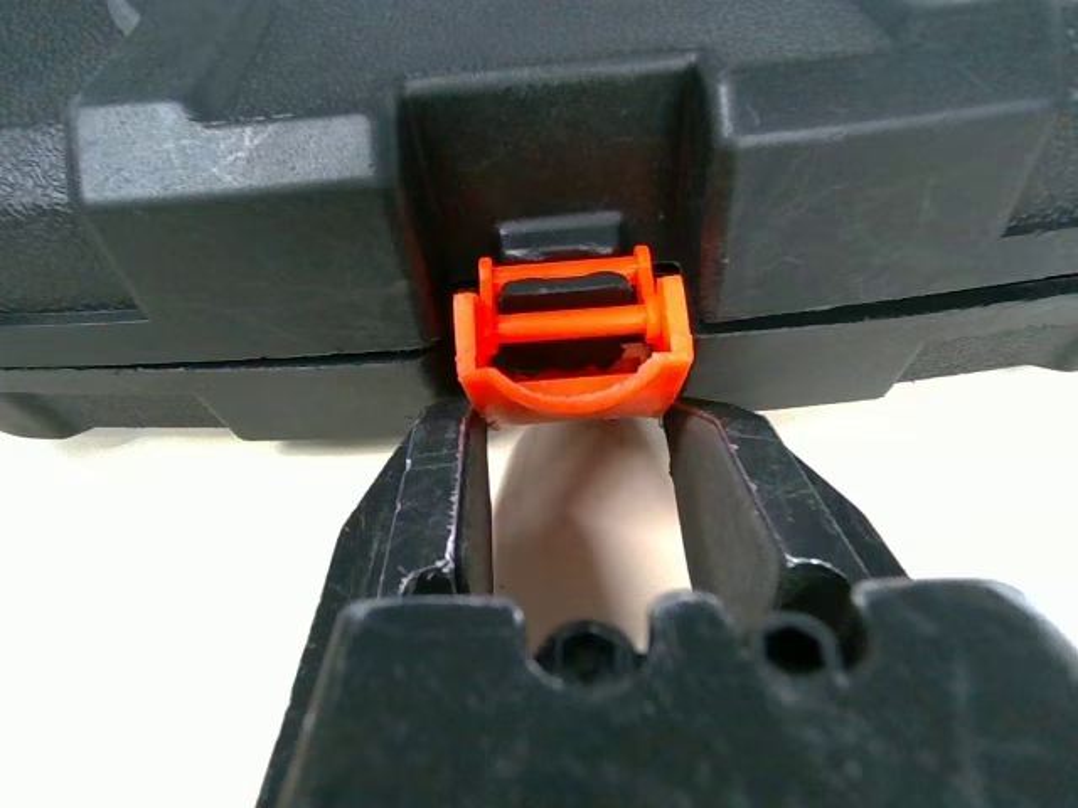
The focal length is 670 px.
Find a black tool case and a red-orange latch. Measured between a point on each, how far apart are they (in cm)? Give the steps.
Black tool case: at (256, 192), depth: about 6.5 cm
Red-orange latch: at (637, 379), depth: about 7.9 cm
Offset in the image plane: about 4.3 cm
Depth offset = 7.9 - 6.5 = 1.4 cm
Distance = sqrt(offset in the image plane^2 + depth offset^2) = sqrt(4.3^2 + 1.4^2) = 4.5 cm
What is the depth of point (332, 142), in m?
0.065
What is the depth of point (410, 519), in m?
0.067
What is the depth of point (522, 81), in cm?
6.8
